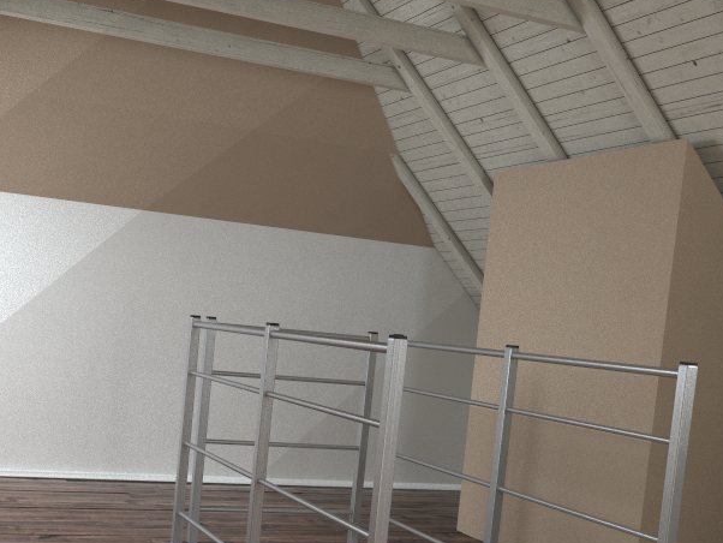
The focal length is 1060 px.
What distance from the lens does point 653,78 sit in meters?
3.61

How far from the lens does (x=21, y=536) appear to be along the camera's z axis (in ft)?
11.6

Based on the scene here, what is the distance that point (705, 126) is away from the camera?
141 inches

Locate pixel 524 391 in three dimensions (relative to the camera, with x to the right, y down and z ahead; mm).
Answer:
(643, 475, 4202)

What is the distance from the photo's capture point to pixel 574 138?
13.6 feet

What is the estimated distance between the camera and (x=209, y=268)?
17.0 ft

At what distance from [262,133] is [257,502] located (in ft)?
7.96

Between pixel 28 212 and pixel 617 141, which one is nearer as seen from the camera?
pixel 617 141

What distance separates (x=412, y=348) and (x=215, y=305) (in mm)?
1121

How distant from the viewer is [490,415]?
4.40m

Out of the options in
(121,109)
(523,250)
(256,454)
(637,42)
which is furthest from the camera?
(121,109)

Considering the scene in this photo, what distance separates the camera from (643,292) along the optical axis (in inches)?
144

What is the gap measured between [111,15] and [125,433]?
1939mm

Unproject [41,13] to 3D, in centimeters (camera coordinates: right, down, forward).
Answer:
(-120, -96, 406)

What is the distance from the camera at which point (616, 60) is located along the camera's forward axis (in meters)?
3.62

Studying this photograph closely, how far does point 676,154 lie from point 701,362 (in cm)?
69

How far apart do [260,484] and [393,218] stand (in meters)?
2.75

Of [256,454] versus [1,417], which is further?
[1,417]

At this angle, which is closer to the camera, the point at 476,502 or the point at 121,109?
the point at 476,502

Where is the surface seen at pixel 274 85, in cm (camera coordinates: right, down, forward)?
(-40, -82, 487)

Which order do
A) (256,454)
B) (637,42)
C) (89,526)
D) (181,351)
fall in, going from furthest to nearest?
(181,351)
(89,526)
(637,42)
(256,454)

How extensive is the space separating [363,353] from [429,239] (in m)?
0.70

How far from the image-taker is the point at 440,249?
5679 millimetres
